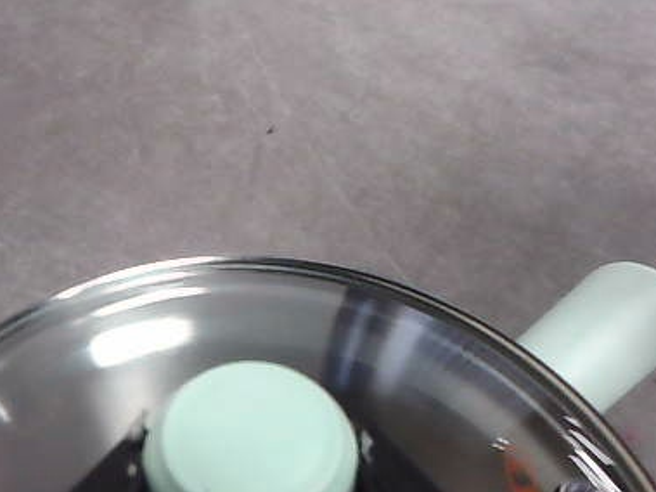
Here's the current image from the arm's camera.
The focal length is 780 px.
Guess how far pixel (483, 215) is from the lens. Report lengths in cm. -> 44.5 centimetres.
does pixel (649, 96) sit closer to the lens than the lid at (33, 418) does -> No.
What's the straight distance from the lid at (33, 418) over to pixel (551, 203) (cm)? -> 35.7 centimetres.
Work out how much farther pixel (618, 71) lies from the camera than pixel (559, 153) does. Report lengths in cm. -> 7.7 centimetres.
Can you measure pixel (173, 9) to pixel (649, 96) (cm)? -> 34.0 centimetres.
What is the distance between the camera and pixel (568, 402) (cm)? -> 16.4 centimetres.
closer to camera: pixel (173, 9) or pixel (551, 203)? -> Pixel (551, 203).
